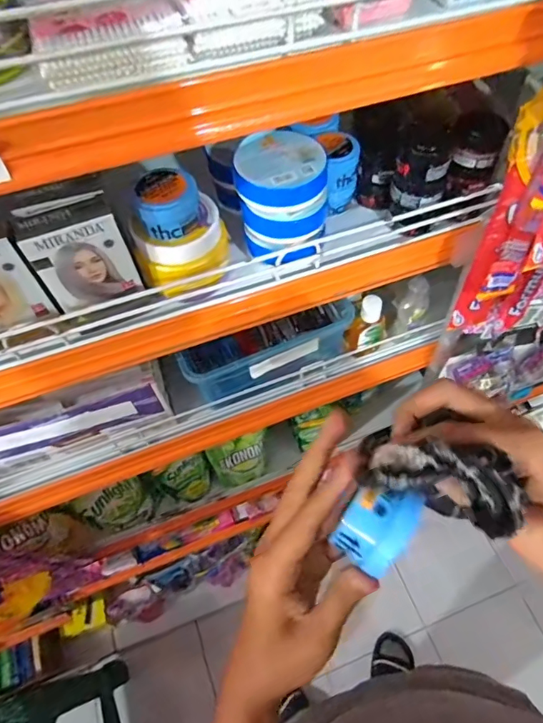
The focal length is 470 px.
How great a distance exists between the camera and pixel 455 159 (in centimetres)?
42.9

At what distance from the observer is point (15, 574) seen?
71.1cm

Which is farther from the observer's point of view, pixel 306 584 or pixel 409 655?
pixel 409 655

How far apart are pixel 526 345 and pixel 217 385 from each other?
1.393 ft

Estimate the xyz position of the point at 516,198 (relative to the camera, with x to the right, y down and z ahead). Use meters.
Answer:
(0.212, -0.140, 0.398)

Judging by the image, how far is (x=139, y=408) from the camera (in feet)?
1.72

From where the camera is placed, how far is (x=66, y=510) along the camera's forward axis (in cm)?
76.8

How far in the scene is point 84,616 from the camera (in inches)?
46.62

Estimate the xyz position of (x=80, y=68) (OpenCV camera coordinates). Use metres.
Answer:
(-0.101, -0.156, 0.259)

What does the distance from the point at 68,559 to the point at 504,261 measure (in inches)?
30.83

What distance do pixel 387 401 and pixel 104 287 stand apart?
662 millimetres

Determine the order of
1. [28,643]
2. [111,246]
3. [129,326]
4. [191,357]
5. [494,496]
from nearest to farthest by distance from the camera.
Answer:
[494,496], [111,246], [129,326], [191,357], [28,643]

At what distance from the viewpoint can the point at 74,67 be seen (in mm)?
258

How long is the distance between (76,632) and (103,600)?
8.7 centimetres

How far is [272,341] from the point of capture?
0.55 m

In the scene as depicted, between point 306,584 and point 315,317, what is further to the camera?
point 315,317

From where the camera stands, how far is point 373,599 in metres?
1.30

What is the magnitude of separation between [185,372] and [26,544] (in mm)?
450

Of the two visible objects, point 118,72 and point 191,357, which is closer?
point 118,72

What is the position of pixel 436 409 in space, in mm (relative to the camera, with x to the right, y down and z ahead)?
(97, 28, 270)

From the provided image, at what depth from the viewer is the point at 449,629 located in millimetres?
1240

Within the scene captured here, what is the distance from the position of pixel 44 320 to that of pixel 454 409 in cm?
33.2

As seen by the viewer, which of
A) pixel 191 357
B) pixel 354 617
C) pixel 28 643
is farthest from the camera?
pixel 354 617
